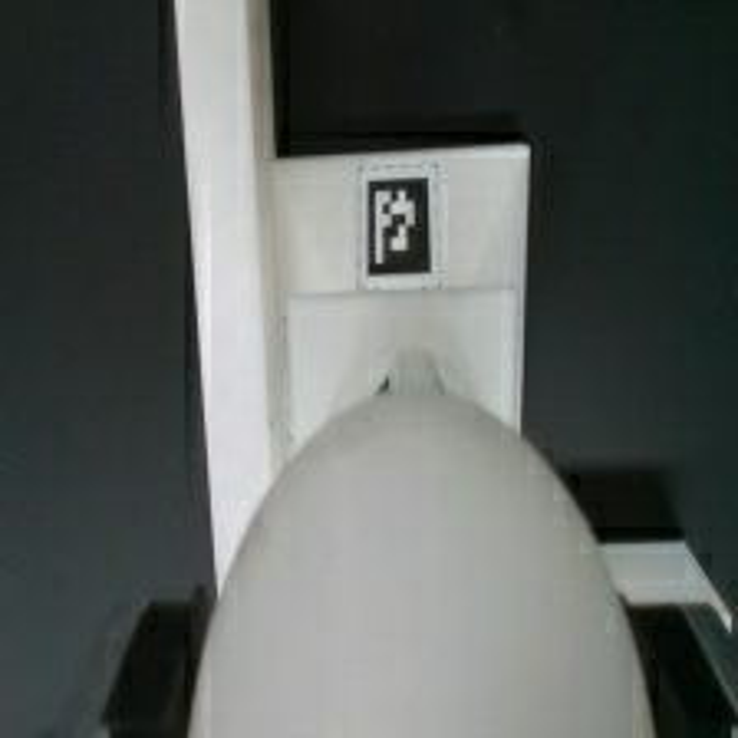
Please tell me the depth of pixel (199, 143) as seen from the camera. Somewhere near 150mm.
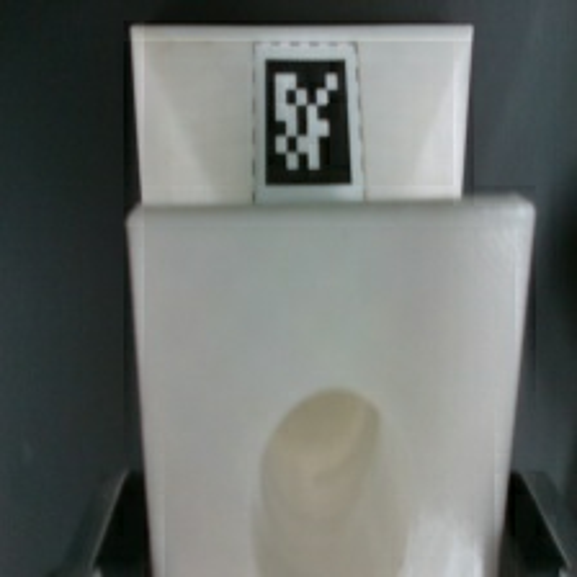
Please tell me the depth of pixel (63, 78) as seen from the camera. Somewhere near 111mm.
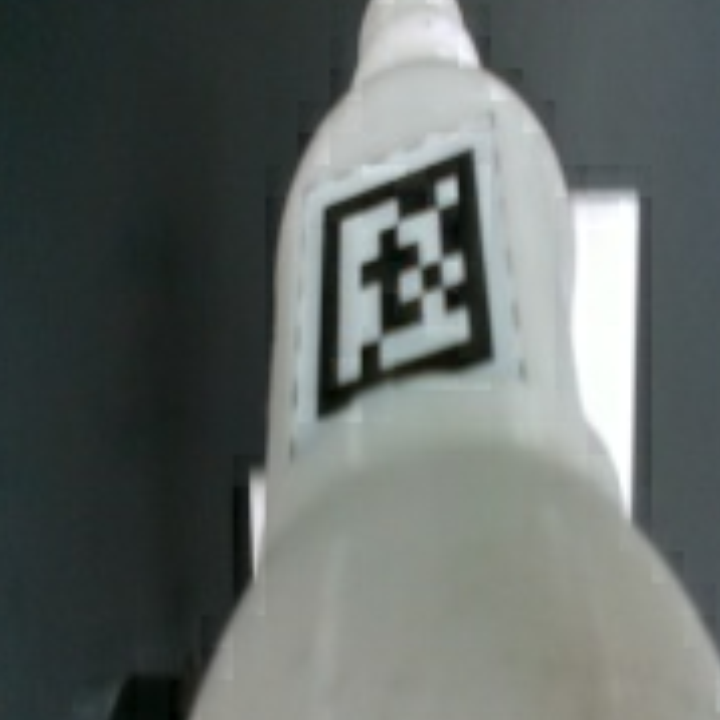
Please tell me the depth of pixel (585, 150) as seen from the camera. Somewhere near 205mm.
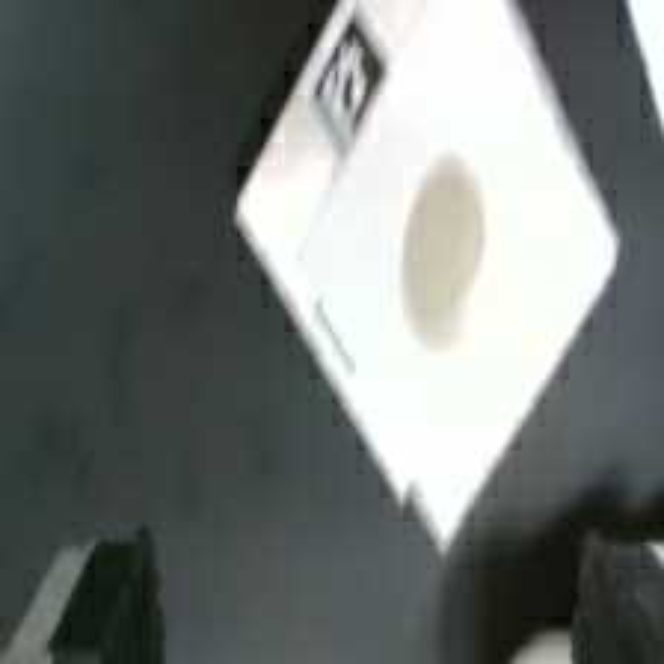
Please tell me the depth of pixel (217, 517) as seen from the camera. Somewhere near 187mm.
